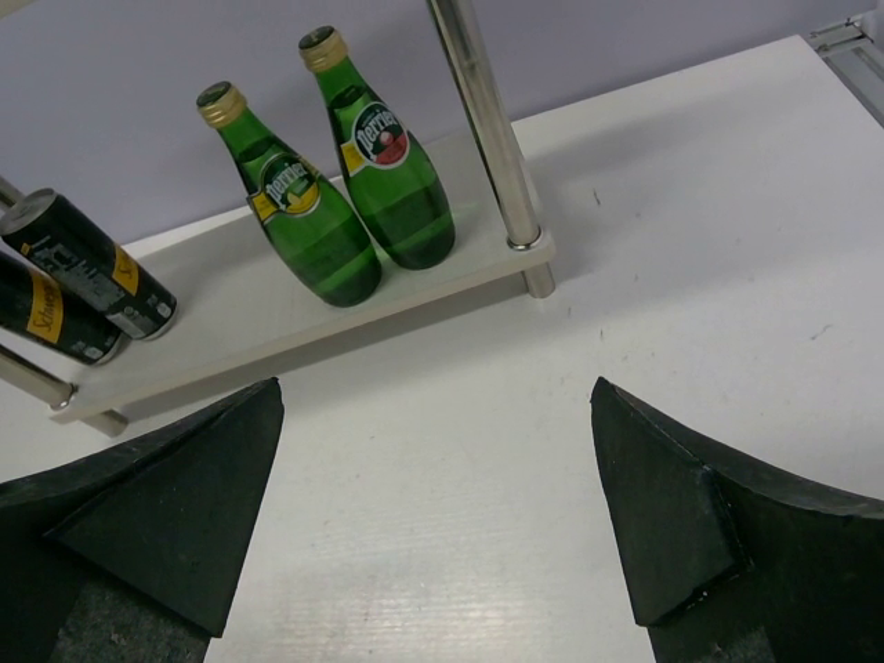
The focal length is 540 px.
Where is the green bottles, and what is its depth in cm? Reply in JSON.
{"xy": [311, 223], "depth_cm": 38.6}
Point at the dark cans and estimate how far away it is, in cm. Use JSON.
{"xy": [90, 270], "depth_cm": 45.1}
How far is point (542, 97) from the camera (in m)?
0.625
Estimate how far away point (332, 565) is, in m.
0.396
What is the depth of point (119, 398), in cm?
49.5
